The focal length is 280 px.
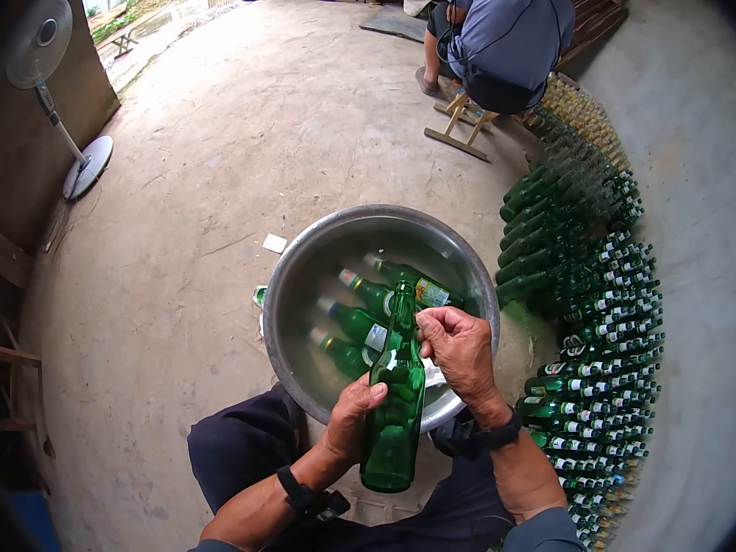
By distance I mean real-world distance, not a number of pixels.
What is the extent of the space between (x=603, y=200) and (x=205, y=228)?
5.510 ft

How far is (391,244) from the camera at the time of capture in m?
0.63

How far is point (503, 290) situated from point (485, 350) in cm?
67.9

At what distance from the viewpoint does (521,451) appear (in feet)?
0.83

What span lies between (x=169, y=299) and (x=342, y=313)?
609mm

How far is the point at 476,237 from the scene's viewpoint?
38.55 inches

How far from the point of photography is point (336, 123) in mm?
1047

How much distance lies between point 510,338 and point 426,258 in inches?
20.44

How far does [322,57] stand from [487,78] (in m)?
1.00

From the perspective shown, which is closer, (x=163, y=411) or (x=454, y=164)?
(x=163, y=411)

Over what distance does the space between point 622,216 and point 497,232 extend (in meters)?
0.92

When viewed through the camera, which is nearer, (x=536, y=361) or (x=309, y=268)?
(x=309, y=268)

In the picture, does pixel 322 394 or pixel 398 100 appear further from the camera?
pixel 398 100

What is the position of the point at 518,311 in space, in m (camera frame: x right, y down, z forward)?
(0.534, 0.126, 0.905)

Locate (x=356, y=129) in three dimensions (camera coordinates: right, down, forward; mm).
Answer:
(-50, -599, 1049)

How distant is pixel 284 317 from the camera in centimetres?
51.7

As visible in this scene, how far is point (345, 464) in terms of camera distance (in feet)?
0.94

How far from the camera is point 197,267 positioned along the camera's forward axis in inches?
31.21

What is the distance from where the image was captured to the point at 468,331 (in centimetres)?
29.5

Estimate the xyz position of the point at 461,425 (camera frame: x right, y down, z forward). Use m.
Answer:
(0.118, 0.191, 0.310)

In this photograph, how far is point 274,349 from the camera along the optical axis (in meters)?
0.48

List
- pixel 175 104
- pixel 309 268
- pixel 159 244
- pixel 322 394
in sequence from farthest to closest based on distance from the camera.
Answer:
pixel 175 104 > pixel 159 244 > pixel 309 268 > pixel 322 394

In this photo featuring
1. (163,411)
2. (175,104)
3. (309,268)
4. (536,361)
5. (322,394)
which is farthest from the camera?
(175,104)
